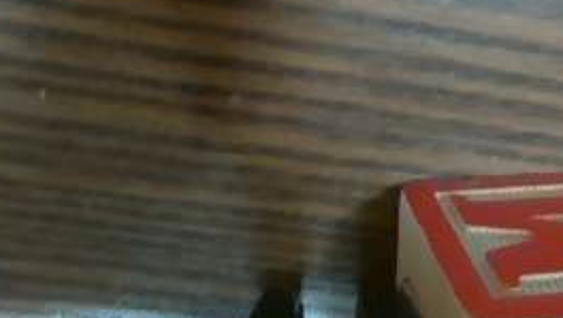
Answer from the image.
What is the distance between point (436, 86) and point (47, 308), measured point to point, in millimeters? 60 millimeters
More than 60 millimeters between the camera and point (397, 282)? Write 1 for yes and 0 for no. 1
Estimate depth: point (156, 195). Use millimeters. 92 millimeters
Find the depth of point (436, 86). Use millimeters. 88 millimeters
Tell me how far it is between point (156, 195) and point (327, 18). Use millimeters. 32 millimeters
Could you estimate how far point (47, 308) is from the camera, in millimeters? 99 millimeters
